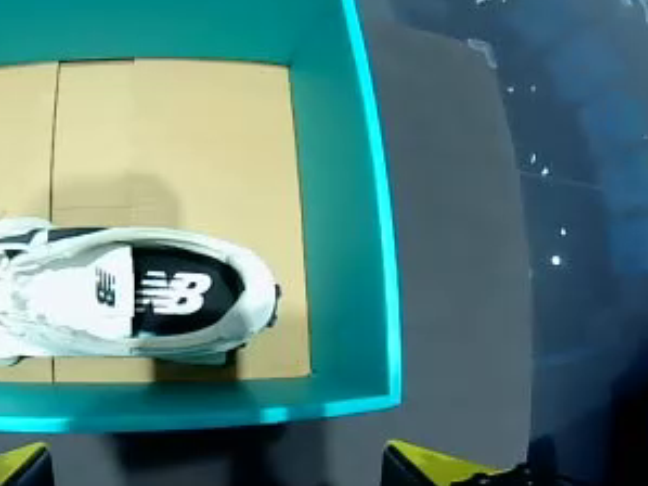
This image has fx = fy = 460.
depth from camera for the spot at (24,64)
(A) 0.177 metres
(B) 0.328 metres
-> B
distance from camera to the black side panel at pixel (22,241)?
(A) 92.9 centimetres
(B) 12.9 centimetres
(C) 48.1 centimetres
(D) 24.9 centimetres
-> D
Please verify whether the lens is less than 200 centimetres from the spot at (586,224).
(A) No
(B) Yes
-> B
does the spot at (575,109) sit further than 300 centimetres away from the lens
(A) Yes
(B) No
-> B
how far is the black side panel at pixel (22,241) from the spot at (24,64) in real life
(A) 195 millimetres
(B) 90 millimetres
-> A
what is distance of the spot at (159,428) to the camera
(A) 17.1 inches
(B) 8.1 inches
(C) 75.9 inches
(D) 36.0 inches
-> B
